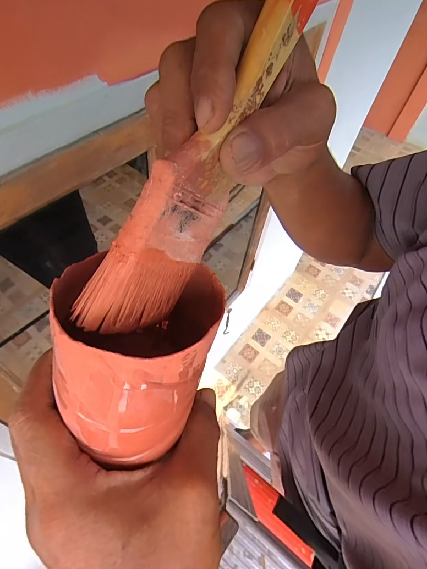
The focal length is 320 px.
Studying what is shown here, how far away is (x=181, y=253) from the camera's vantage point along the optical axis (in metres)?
0.161

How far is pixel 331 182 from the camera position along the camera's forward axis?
0.293 meters

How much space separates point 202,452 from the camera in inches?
7.33

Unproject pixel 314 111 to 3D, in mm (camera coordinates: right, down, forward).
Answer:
(50, -86, 155)

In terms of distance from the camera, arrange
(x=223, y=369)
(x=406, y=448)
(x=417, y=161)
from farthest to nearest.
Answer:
(x=223, y=369) > (x=417, y=161) > (x=406, y=448)

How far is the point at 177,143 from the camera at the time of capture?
0.141 m

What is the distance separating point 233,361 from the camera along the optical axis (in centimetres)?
232.7

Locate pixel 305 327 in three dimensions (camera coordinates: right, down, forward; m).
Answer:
(0.690, 0.310, 2.524)

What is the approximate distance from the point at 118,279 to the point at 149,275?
16 mm

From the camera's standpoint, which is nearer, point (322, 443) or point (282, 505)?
point (322, 443)

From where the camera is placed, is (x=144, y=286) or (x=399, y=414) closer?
(x=144, y=286)

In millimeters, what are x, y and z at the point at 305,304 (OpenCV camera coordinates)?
(732, 142, 2671)

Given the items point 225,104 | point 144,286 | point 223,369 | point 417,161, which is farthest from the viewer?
point 223,369

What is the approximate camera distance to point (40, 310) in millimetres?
2429

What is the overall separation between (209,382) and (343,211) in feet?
6.671

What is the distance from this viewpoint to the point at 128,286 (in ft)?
0.462

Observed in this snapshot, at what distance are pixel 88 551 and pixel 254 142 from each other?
0.627 feet

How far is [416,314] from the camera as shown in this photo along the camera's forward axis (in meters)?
0.249

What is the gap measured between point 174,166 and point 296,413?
429 millimetres

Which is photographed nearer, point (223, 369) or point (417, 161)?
point (417, 161)

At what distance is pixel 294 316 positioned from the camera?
8.450 ft

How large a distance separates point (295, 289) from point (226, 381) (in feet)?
3.104

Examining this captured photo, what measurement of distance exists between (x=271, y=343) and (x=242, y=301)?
1.374 feet
